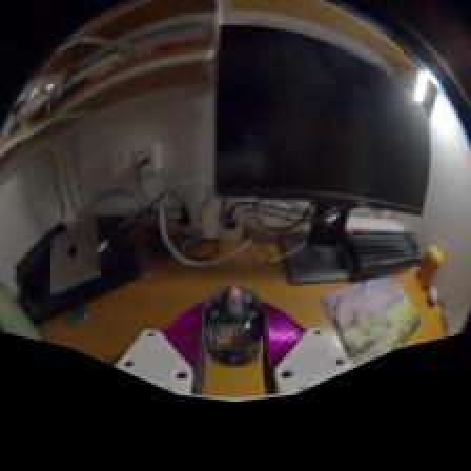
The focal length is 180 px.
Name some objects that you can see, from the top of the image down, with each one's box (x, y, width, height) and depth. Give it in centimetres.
- white cable: [160, 181, 99, 86]; 32.7 cm
- white power strip: [217, 221, 27, 21]; 49.7 cm
- black keyboard: [347, 229, 76, 46]; 36.9 cm

